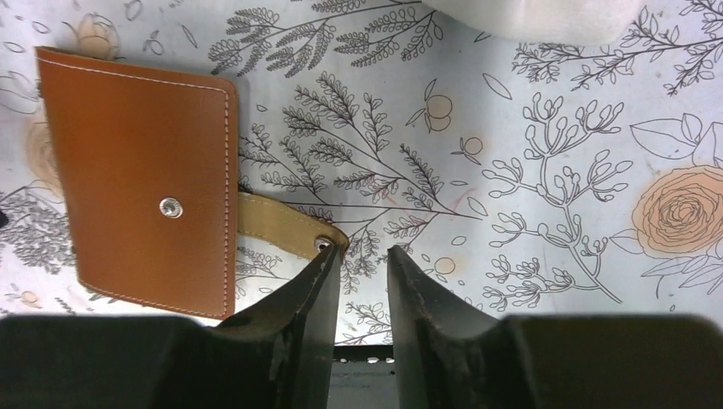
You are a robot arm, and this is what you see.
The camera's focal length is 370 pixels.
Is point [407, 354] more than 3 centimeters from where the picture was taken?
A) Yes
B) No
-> A
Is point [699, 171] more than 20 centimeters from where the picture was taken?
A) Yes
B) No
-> B
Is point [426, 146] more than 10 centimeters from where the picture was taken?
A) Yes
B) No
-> A
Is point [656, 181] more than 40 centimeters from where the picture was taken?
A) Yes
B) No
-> B
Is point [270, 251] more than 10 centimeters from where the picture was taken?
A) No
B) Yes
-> B
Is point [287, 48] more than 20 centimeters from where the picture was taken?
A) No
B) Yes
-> A
